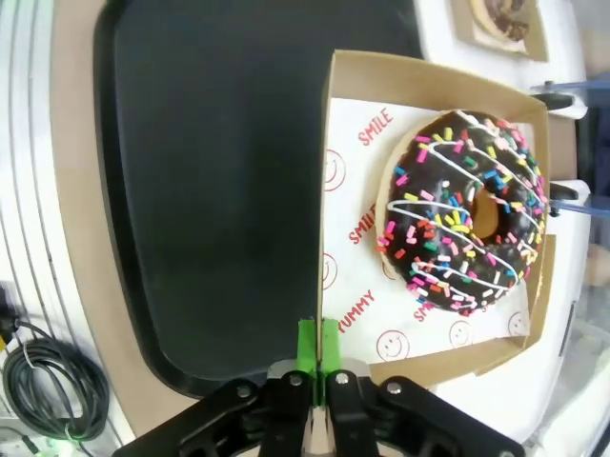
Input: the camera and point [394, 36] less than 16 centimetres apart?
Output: No
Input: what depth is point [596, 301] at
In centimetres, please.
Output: 31.8 centimetres
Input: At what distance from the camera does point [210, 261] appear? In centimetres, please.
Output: 23.6 centimetres
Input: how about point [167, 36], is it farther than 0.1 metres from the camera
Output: Yes
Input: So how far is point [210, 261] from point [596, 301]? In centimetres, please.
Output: 44.8 centimetres
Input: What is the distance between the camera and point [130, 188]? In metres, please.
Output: 0.217 metres
